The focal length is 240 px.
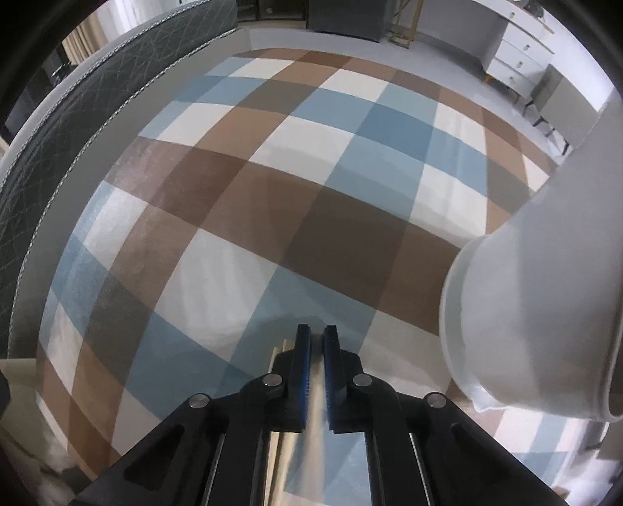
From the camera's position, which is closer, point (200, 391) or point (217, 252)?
point (200, 391)

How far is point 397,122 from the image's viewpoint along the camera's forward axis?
7.01 inches

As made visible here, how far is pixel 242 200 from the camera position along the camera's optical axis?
14.8 centimetres

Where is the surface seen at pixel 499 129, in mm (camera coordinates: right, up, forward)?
(226, 174, 194)

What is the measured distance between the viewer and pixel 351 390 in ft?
0.242

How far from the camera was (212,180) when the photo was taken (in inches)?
6.07

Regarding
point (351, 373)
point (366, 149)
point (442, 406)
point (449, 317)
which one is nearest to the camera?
point (442, 406)

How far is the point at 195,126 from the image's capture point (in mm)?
174

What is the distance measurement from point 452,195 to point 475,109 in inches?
7.19

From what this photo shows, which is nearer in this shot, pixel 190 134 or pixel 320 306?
pixel 320 306

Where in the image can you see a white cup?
(545, 311)

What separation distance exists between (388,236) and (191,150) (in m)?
0.172

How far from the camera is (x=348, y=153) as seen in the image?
16.3cm

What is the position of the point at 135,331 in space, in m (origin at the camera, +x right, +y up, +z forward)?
(-0.119, -0.040, 0.120)

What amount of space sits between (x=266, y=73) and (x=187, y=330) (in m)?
0.277

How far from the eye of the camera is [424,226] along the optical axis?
14.6 cm

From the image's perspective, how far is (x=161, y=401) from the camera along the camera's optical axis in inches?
4.26

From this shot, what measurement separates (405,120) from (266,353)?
0.222m
